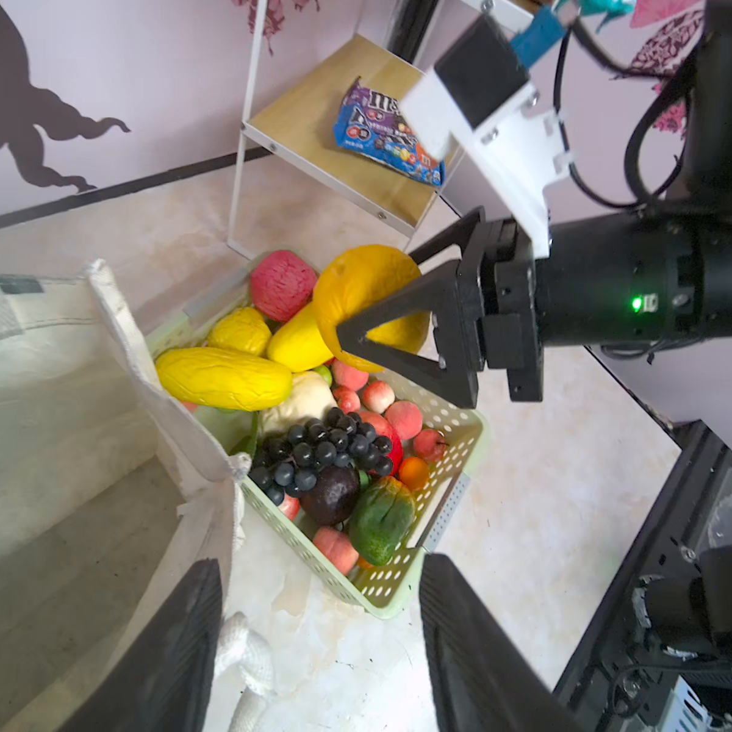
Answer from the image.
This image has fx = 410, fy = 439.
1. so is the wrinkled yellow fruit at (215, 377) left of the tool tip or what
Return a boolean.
True
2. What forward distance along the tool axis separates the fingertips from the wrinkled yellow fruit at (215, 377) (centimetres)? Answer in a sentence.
Measured along the approach axis, the fingertips are short of the wrinkled yellow fruit at (215, 377) by 24.8 cm.
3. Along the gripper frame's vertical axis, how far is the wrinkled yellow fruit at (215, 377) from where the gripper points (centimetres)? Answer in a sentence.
The gripper's vertical error to the wrinkled yellow fruit at (215, 377), expressed in its own frame, is 9.3 cm down.
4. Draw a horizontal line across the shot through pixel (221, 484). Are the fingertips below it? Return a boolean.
True.
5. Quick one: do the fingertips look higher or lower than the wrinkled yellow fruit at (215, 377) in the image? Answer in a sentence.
The fingertips are lower in the image.
